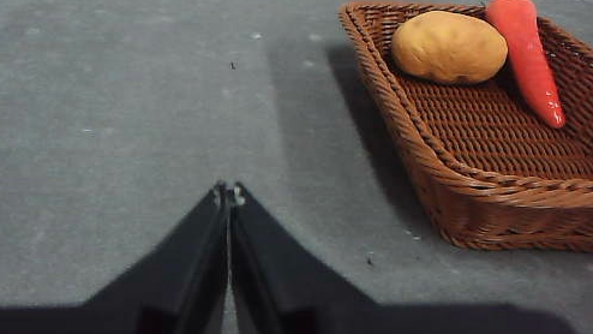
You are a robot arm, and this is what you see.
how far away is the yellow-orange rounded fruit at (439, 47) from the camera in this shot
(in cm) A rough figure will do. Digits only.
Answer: 45
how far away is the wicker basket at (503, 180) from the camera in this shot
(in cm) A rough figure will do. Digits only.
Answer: 27
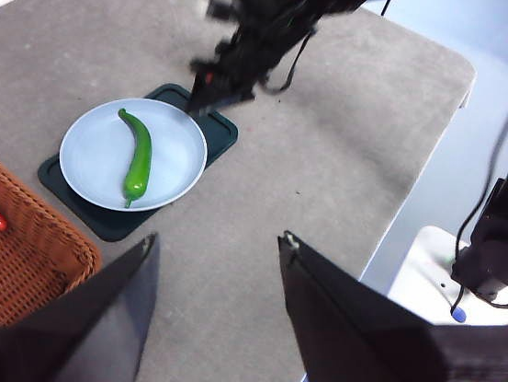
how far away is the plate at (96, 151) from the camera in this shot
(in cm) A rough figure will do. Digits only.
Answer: 61
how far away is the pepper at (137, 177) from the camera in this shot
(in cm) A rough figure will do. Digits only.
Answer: 56
